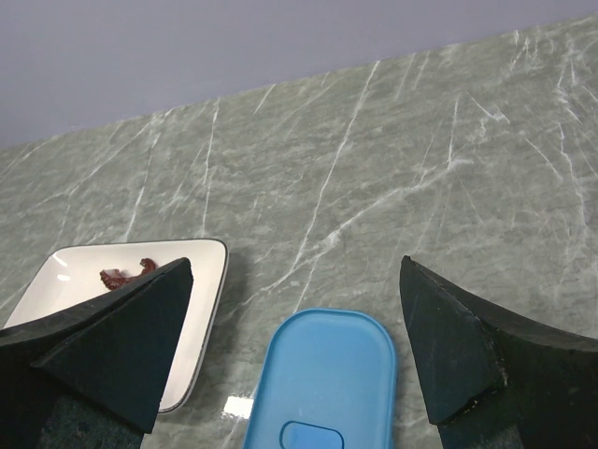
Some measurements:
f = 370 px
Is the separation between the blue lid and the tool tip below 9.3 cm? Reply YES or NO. NO.
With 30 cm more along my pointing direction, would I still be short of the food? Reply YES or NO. NO.
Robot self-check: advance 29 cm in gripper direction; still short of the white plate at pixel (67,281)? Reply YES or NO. NO.
